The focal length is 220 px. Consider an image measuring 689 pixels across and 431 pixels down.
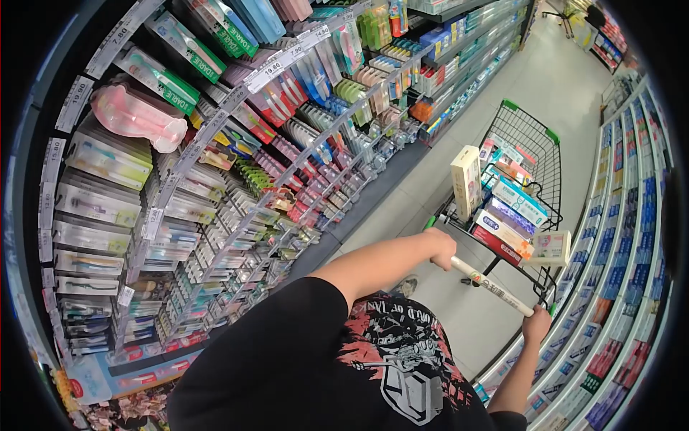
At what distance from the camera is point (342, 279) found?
1.074 feet

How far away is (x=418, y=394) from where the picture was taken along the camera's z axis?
0.681 feet

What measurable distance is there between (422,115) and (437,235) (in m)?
0.89

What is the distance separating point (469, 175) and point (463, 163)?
0.185 feet

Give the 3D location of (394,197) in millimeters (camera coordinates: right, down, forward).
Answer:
(337, -173, 1409)

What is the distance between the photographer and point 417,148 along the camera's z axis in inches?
52.33

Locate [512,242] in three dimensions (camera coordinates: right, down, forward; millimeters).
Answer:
(512, 58, 525)

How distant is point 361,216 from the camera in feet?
4.55

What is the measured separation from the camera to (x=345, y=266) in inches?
13.36

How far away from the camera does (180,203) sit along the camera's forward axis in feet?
1.55

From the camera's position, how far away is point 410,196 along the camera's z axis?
4.569 ft

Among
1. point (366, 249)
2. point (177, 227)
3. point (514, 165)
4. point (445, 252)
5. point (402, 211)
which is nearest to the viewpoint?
point (366, 249)

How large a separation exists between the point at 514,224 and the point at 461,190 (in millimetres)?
212

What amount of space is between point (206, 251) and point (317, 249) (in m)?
0.68

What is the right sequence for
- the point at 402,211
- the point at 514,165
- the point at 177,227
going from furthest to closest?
the point at 402,211
the point at 514,165
the point at 177,227

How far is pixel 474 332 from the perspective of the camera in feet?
3.74

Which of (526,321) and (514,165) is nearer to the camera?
(526,321)

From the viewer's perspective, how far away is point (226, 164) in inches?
23.49

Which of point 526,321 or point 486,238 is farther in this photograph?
point 486,238

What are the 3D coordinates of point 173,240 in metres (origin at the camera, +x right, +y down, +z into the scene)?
(-0.497, 0.048, 0.507)

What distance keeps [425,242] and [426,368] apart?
268 millimetres

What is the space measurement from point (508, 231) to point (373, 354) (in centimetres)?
56.0
